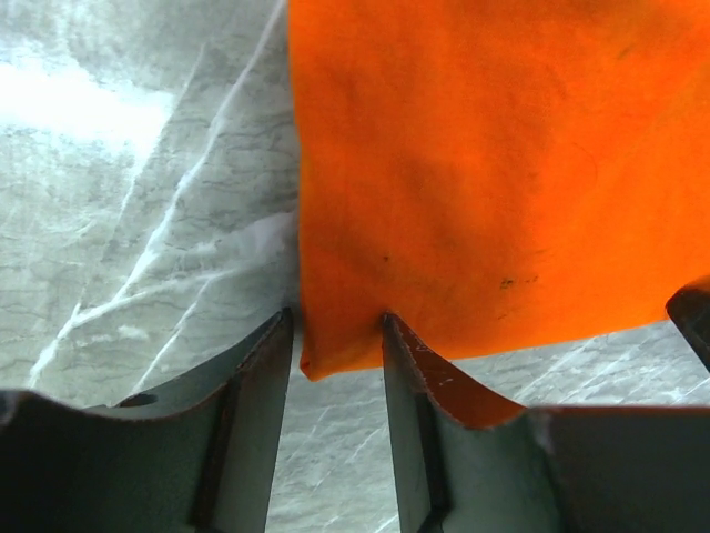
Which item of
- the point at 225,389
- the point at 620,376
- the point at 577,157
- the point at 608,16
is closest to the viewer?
the point at 225,389

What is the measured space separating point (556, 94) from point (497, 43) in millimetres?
23

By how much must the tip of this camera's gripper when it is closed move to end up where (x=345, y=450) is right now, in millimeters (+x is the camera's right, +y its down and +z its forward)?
(2, 67, 53)

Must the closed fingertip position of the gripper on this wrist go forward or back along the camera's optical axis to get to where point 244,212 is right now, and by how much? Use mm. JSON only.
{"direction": "back", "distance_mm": 23}

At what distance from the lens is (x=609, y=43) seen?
4.28 inches

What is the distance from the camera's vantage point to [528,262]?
14.4 cm

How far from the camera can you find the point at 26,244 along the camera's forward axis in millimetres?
117

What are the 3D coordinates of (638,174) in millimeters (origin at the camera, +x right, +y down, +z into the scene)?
(90, -30, 135)

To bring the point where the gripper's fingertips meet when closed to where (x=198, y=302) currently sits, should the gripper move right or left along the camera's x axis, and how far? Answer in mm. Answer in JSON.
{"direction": "left", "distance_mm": 44}

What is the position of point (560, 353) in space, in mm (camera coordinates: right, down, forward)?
(95, 39, 198)

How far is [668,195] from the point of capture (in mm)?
142

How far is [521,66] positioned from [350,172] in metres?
0.05

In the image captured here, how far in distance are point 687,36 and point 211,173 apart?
13.0cm

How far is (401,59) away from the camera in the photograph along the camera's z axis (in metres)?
0.10

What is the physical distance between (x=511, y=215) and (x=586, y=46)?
0.05m

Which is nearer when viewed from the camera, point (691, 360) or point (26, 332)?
point (26, 332)

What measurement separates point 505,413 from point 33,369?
0.15 m

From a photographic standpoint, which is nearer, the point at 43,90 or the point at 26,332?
the point at 43,90

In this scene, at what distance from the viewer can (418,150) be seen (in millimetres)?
117

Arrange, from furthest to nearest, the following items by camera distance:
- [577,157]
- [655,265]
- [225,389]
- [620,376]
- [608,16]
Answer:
[620,376] > [655,265] > [577,157] > [608,16] > [225,389]

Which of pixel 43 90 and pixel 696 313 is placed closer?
pixel 43 90

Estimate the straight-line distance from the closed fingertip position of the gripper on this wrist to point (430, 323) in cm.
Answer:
3.4

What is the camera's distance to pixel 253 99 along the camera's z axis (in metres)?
0.11

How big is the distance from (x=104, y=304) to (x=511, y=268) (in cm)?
13.0

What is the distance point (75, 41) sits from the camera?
0.312 ft

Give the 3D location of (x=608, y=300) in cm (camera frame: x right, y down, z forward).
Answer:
(9.8, 1.2, 16.5)

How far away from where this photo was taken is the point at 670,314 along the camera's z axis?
174mm
